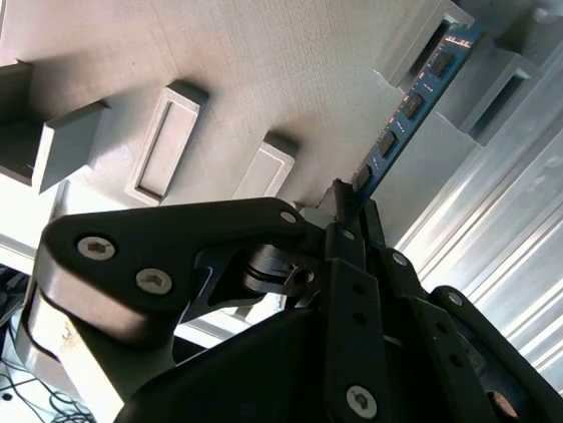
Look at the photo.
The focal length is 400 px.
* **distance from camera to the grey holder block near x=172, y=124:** 7in.
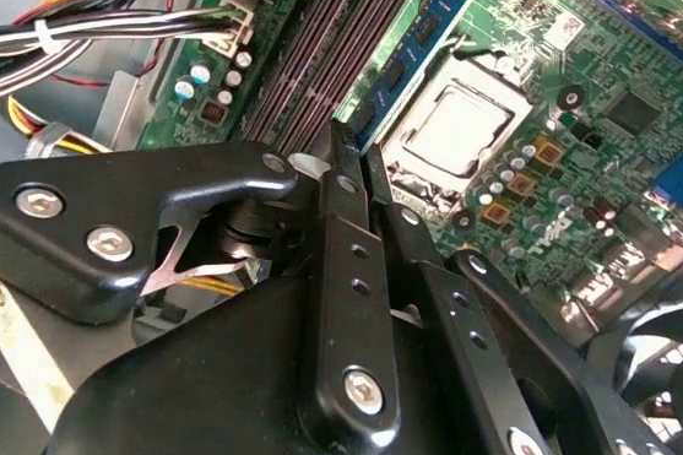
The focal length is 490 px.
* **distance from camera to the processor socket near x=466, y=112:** 8in.
